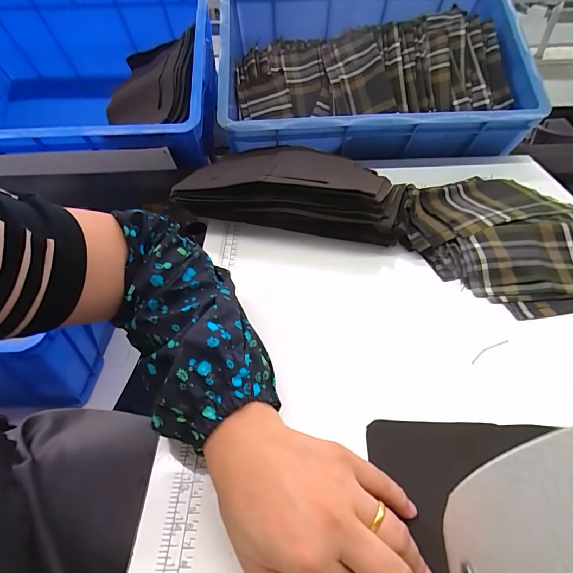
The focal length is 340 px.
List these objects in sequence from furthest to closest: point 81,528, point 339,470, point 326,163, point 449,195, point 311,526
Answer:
point 326,163
point 449,195
point 81,528
point 339,470
point 311,526

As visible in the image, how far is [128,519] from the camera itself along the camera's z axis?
0.318m

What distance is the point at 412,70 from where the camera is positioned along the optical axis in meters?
0.623

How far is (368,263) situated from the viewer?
43.1 cm

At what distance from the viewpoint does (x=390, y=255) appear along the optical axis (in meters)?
0.438

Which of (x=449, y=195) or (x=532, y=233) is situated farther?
(x=449, y=195)

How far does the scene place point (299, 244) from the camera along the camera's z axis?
0.460 metres

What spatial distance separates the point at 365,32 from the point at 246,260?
1.731 ft

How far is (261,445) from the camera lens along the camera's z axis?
0.739 feet

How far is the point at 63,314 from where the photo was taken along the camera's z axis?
28.2cm

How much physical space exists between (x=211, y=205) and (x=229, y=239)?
0.049m

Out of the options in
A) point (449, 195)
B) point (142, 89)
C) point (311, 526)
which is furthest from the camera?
point (142, 89)

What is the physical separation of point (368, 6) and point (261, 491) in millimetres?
924

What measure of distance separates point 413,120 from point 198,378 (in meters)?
0.529

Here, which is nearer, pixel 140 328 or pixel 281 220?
pixel 140 328

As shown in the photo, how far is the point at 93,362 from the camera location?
692 millimetres

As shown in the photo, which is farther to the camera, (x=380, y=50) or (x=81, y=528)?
(x=380, y=50)

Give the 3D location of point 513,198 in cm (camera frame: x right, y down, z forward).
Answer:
(31.4, -12.1, 47.5)

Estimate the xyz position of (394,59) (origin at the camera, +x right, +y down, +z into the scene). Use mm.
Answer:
(198, -415, 628)

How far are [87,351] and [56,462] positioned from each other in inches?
12.90

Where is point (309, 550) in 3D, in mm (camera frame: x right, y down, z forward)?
(12, 141, 183)

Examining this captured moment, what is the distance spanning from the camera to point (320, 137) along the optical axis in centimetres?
57.4
